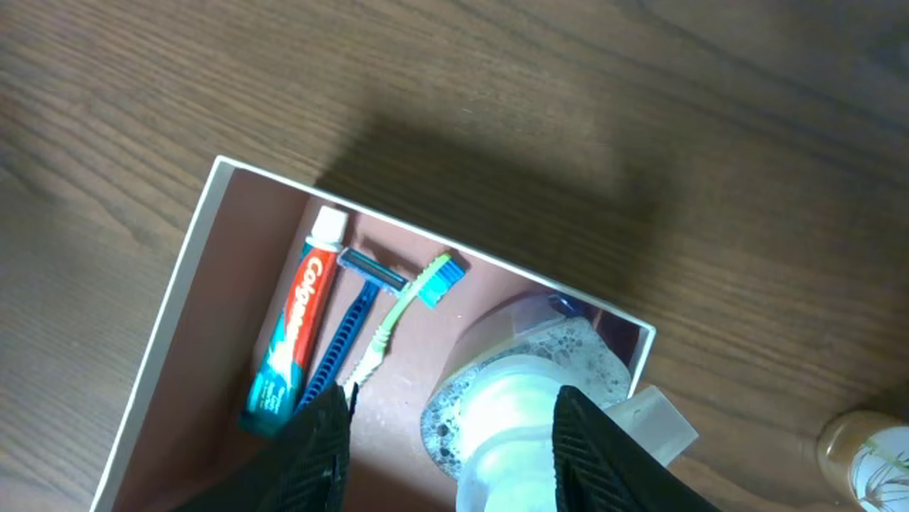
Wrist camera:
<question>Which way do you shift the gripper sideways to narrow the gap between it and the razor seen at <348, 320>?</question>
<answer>left</answer>
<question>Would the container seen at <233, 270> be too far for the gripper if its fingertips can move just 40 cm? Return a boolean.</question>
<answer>false</answer>
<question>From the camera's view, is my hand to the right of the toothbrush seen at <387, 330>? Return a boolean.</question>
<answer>true</answer>
